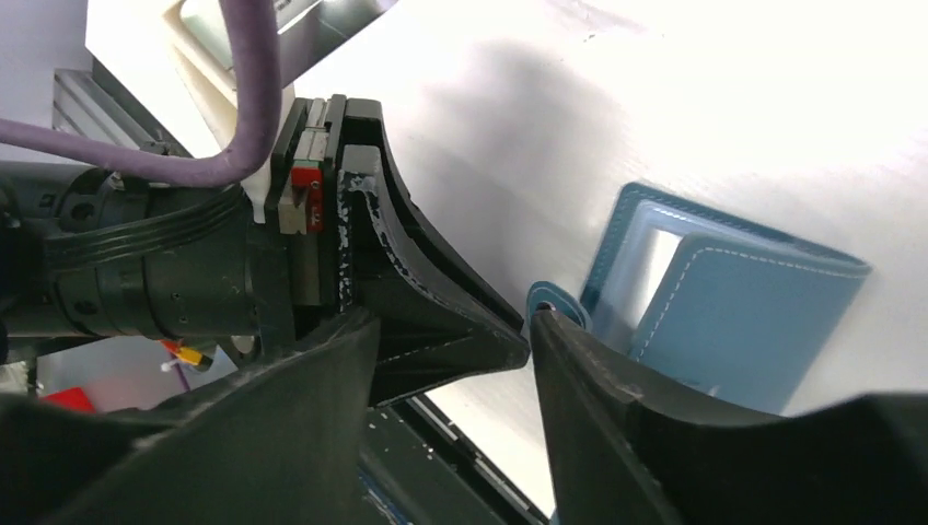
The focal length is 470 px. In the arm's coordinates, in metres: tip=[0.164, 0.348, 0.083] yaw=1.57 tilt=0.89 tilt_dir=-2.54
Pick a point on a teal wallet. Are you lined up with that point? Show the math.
Teal wallet: pixel (717, 298)
Where the gripper would land, going straight down: (550, 277)
Error right in the image ≈ 0.066 m
Error up in the image ≈ 0.002 m
Image right, in the arm's axes = (cos(yaw), sin(yaw)) = (cos(1.57), sin(1.57)) = (0.001, 1.000)
Image up, in the arm's axes = (-sin(yaw), cos(yaw)) = (-1.000, 0.001)
Move = error right × image right + error up × image up = 0.066 × (0.001, 1.000) + 0.002 × (-1.000, 0.001) = (-0.002, 0.066) m
Target = tip + move = (0.164, 0.348) + (-0.002, 0.066) = (0.162, 0.414) m
Distance to move = √((-0.002)² + 0.066²) = 0.066 m
Lined up (within 0.02 m)? 0.066 ≥ 0.02, so no
